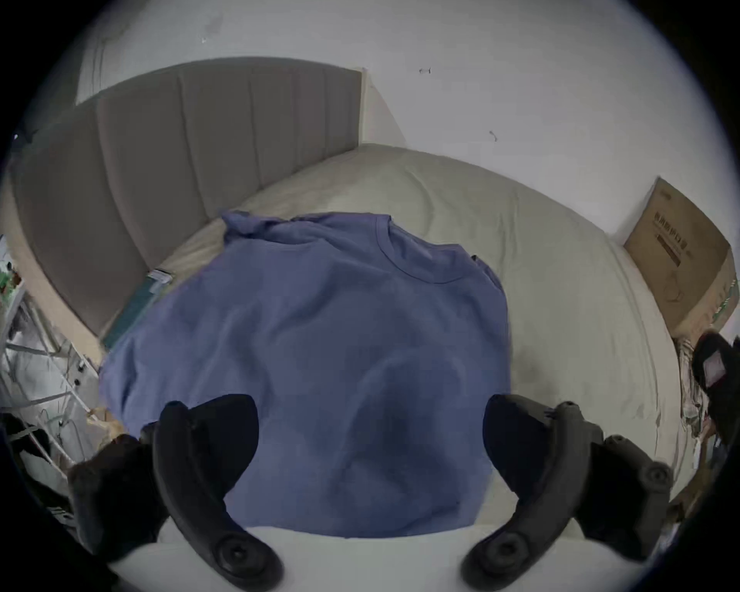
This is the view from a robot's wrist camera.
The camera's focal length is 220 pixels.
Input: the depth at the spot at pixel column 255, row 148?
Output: 37.6 cm
